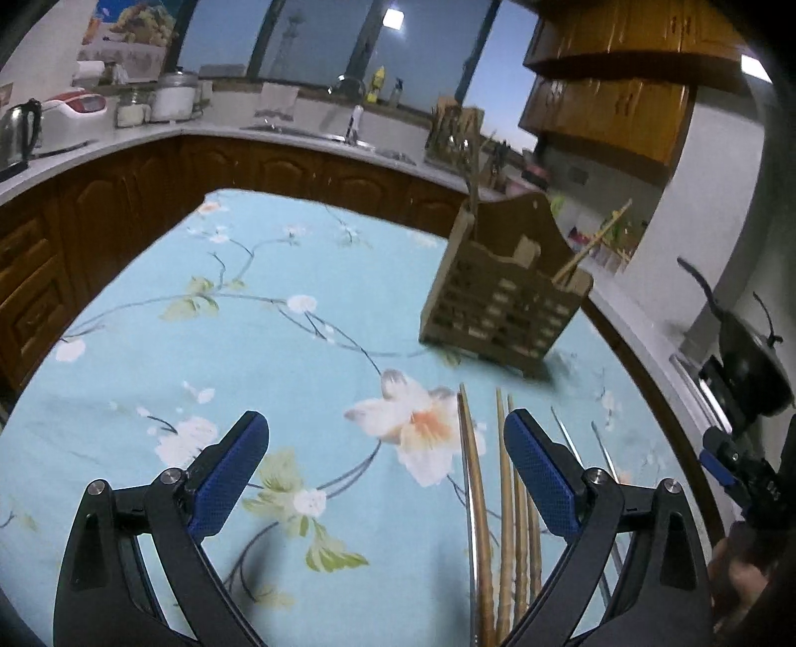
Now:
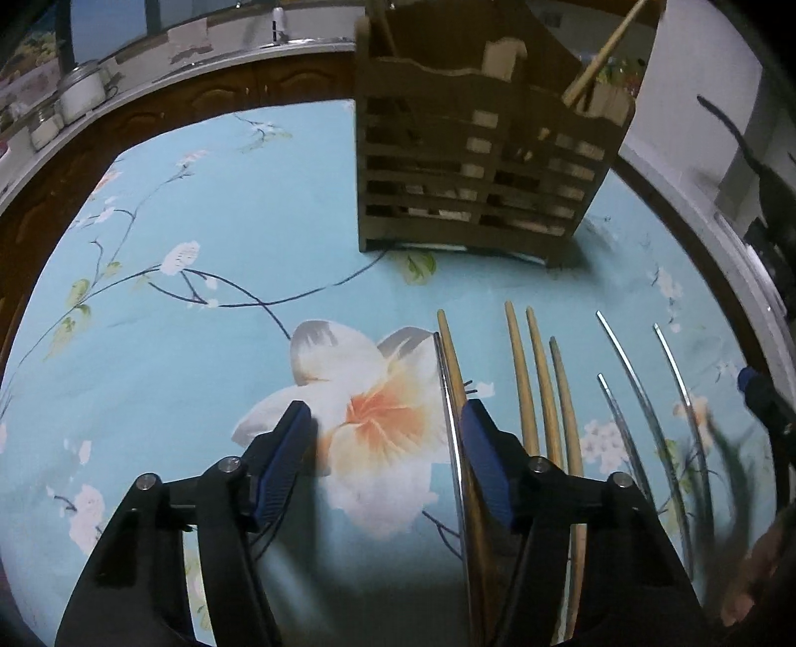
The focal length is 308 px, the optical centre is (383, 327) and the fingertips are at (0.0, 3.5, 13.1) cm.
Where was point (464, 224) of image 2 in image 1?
[481, 340]
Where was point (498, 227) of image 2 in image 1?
[500, 346]
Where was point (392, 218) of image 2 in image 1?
[443, 327]
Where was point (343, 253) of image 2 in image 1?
[409, 339]
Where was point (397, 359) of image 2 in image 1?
[437, 400]
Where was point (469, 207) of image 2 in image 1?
[487, 330]
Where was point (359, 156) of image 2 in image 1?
[441, 289]
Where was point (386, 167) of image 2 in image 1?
[451, 299]
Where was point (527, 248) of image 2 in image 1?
[513, 362]
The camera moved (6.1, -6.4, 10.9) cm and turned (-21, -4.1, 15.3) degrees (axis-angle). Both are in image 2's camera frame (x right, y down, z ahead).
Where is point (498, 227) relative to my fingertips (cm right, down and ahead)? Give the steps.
Same point in image 1: (500, 346)
Lens distortion: too large to triangulate
Estimated depth ~ 17.3 cm
Right of the camera ~ 7.1 cm
Down from the camera ~ -6.1 cm
From the fingertips = (right, down, depth) - fingertips = (7.1, -6.1, 17.3) - (0.0, 3.5, 13.1) = (7.1, -9.6, 4.2) cm
Is that point where the fingertips would close? no
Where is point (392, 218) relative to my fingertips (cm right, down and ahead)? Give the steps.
Same point in image 1: (443, 327)
Lens distortion: small
Corrected for the turn = (443, 327) rotated by (21, 4.1, -15.3) degrees = (454, 188)
Disparity in x = 454 - 392 = 62 px
Pixels from centre = 454 - 383 = 71 px
Depth = (focal length * move right - pixels from centre * move ahead) / disparity = (308 * 6.1 - 71 * 10.9) / 62 = (1878.8 - 773.9) / 62 = 1104.9 / 62 = 17.8 cm
Right of the camera ~ 0.6 cm
Down from the camera ~ -6.6 cm
From the fingertips = (right, down, depth) - fingertips = (0.6, -6.6, 17.8) - (0.0, 3.5, 13.1) = (0.6, -10.1, 4.7) cm
Is that point where the fingertips would close? no
